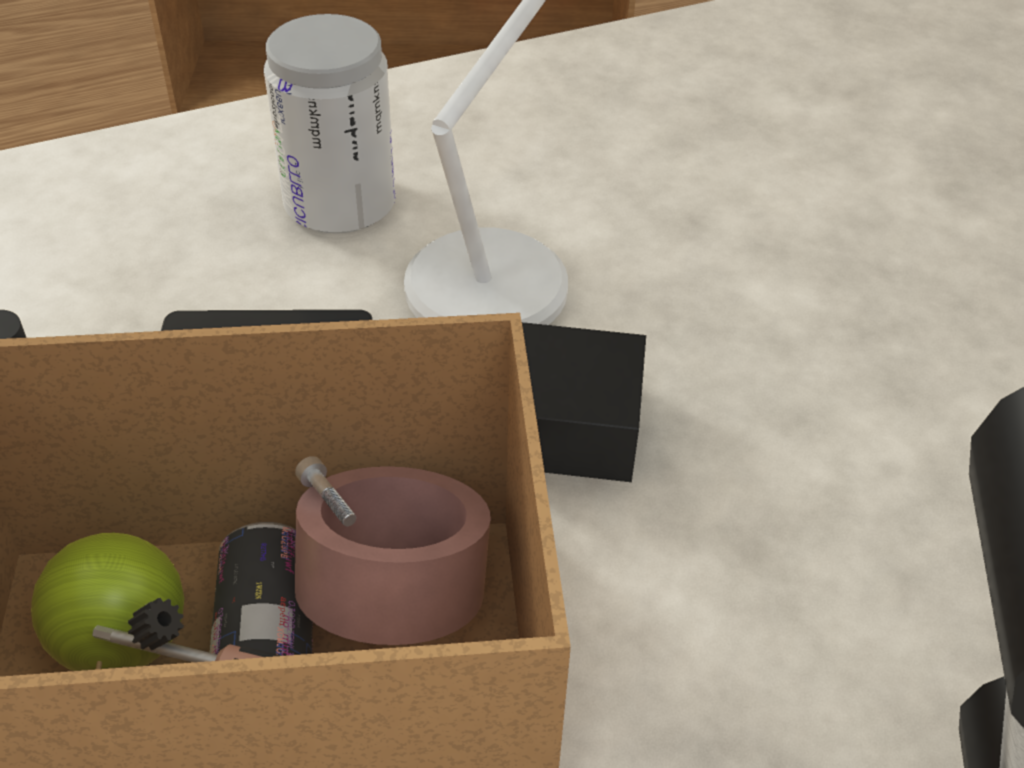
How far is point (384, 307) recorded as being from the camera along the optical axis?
2.869 ft

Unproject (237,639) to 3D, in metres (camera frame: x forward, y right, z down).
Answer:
(0.612, -0.140, 0.130)

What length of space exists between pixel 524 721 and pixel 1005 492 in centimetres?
24.1

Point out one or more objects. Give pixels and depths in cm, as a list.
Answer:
- box (586,398): 74.2 cm
- jar (331,122): 85.6 cm

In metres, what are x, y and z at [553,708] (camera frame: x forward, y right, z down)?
(0.512, 0.018, 0.138)

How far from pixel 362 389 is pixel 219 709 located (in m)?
0.204

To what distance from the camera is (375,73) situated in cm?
86.0

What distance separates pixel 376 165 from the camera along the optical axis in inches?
35.50

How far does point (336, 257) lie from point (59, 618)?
38.7 cm

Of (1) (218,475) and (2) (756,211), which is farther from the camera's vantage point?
(2) (756,211)

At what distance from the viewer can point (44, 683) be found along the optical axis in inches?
18.25

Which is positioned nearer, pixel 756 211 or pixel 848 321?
pixel 848 321

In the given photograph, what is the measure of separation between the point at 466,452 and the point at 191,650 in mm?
186

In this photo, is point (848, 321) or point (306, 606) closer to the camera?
point (306, 606)

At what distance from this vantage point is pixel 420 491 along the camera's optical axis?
0.664 m

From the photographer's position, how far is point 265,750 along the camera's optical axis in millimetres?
514

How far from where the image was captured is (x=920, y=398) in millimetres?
819

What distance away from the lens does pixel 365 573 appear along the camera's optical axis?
58.5 cm
